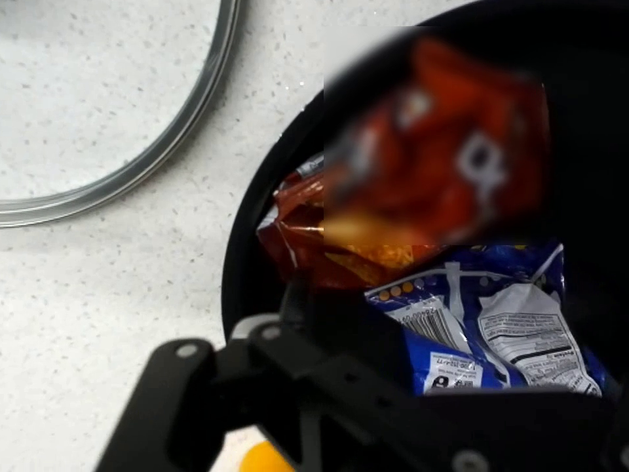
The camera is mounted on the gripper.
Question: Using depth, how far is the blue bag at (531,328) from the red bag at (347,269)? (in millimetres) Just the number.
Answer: 108

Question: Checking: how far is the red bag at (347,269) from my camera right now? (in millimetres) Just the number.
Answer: 225

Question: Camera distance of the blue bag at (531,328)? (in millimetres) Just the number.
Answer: 248

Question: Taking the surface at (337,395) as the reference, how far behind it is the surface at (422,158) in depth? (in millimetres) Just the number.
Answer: 104

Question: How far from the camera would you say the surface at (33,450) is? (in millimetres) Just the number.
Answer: 347

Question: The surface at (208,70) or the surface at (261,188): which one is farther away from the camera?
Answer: surface at (208,70)

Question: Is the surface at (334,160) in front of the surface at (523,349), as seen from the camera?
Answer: yes

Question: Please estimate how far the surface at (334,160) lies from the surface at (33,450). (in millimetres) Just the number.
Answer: 308

